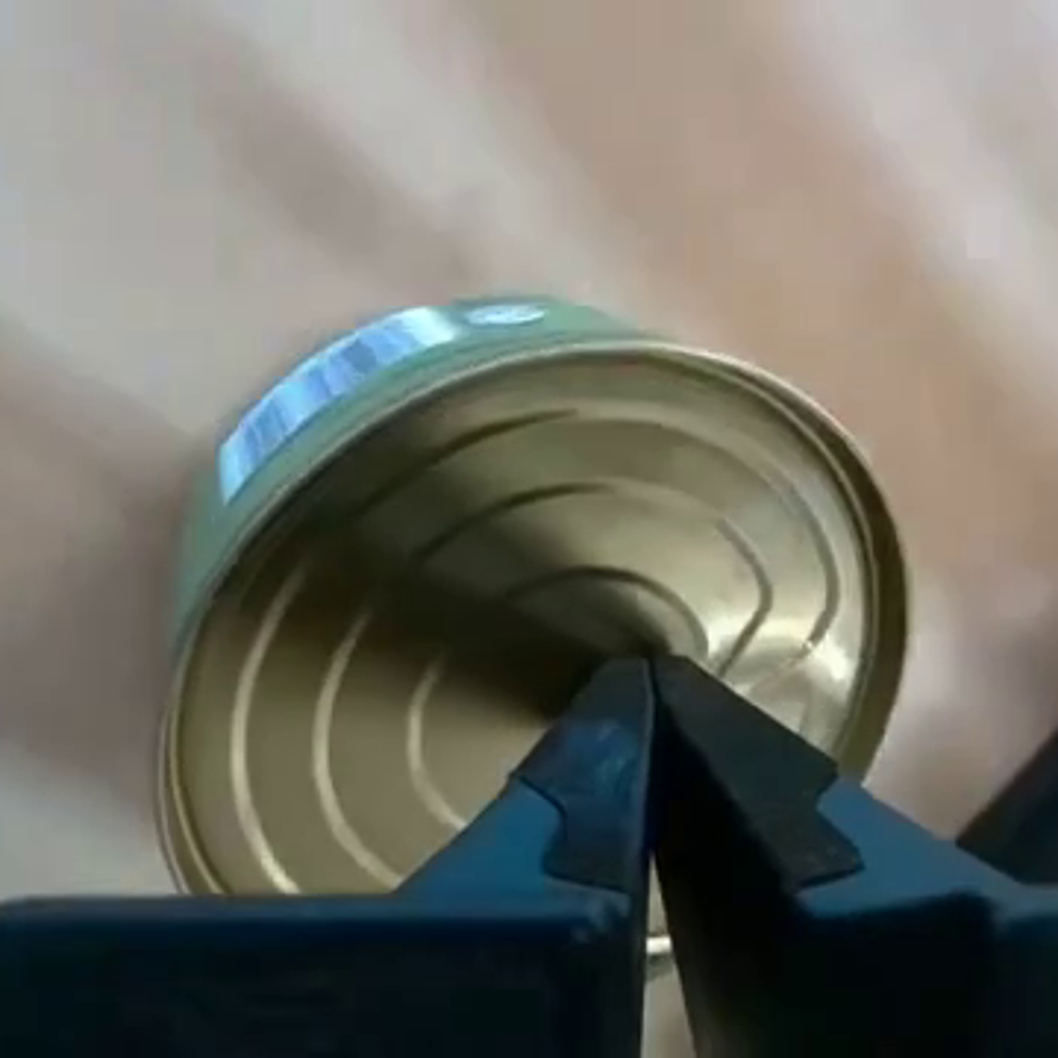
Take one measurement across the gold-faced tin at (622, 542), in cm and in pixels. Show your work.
True size: about 8.3 cm
Edges: (177, 655), (872, 479)
Apparent size = sqrt((872 - 177)^2 + (655 - 479)^2) = 717 px
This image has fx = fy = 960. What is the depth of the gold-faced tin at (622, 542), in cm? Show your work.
Distance from the camera = focal length * true size / apparent size = 960 * 8.3 / 717 = 11.1 cm
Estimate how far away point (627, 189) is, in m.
0.108
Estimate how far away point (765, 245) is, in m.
0.117
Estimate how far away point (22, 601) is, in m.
0.101
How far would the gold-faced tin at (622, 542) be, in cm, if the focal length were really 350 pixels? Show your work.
Distance from the camera = focal length * true size / apparent size = 350 * 8.3 / 717 = 4.1 cm
